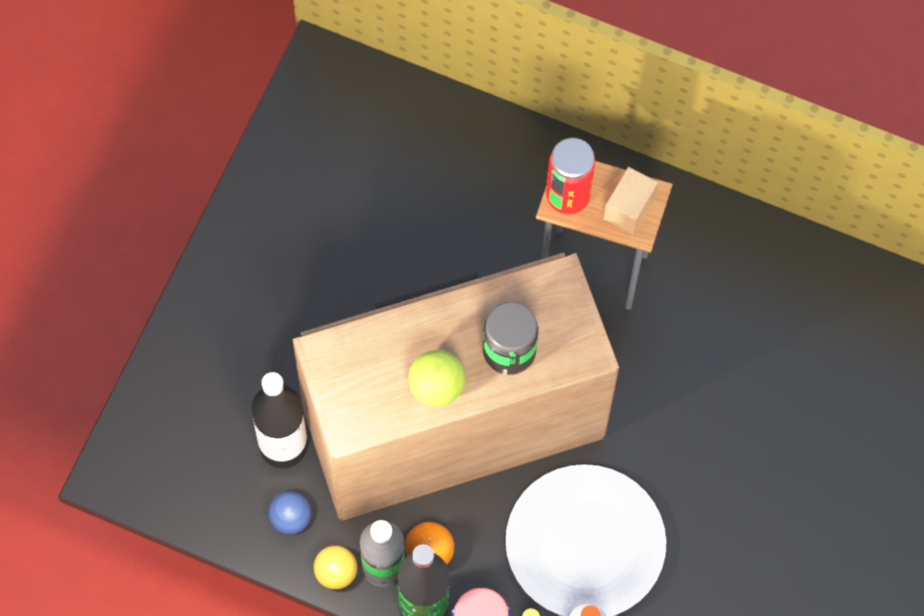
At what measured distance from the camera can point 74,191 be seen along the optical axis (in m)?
4.91

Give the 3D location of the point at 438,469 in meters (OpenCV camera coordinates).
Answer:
(-0.036, 0.246, 3.906)

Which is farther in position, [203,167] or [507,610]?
[203,167]

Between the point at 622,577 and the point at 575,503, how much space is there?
139 millimetres

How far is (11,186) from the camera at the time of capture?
4908mm

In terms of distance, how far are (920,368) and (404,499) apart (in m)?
0.85

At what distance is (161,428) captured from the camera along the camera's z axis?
4042 mm

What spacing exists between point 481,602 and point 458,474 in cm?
24.9

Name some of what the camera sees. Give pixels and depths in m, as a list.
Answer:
- plate (585,540): 3.980 m
- ball (335,567): 3.897 m

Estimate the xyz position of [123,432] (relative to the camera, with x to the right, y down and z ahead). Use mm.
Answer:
(-533, 196, 4039)

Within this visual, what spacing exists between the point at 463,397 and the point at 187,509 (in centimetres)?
54.0

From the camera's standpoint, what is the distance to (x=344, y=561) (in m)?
3.90

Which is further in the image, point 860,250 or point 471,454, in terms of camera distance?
point 860,250

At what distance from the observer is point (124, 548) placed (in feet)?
15.27

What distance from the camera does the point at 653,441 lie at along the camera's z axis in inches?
159.20

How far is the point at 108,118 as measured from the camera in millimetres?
4961

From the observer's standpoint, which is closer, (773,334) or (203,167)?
(773,334)

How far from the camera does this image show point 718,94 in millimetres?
3923
